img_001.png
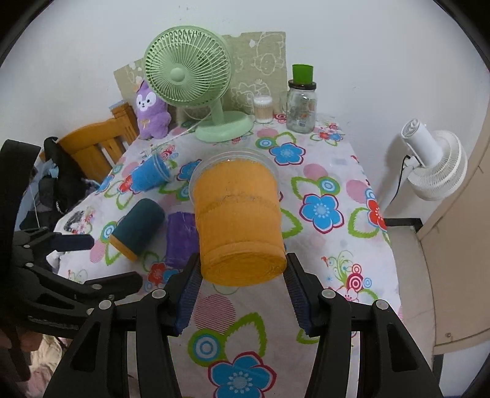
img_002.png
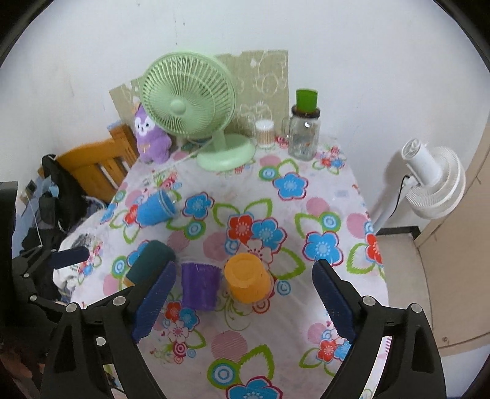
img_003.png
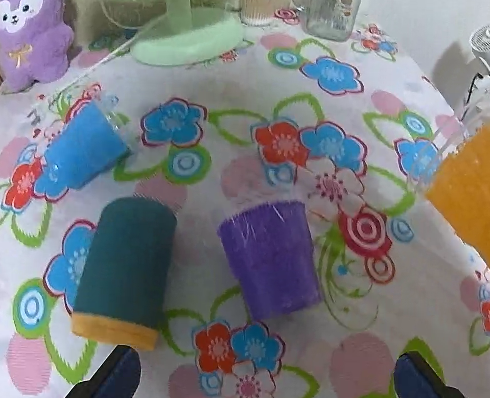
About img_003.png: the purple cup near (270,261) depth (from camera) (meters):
0.196
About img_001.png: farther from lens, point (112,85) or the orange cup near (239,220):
point (112,85)
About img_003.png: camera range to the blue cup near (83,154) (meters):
0.265
